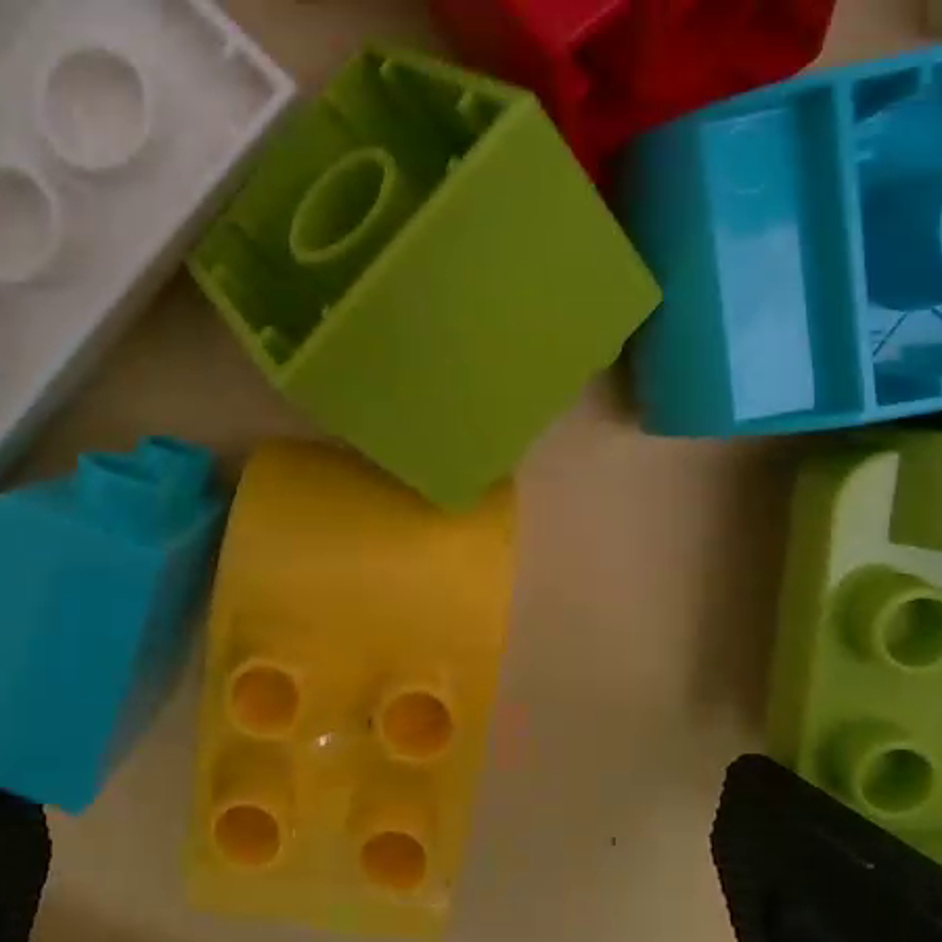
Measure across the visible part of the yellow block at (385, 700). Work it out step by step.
True span ≈ 3.1 cm
Edges: (204, 666), (486, 720)
Apparent span = sqrt((486 - 204)^2 + (720 - 666)^2) = 287 px
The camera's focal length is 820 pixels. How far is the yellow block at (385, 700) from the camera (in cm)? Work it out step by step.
Distance = focal length * true span / apparent span = 820 * 3.1 / 287 = 8.9 cm
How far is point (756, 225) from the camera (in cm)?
8.0
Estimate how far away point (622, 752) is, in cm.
11.0
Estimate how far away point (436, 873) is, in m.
0.09
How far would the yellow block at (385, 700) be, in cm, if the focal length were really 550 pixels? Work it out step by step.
Distance = focal length * true span / apparent span = 550 * 3.1 / 287 = 5.9 cm
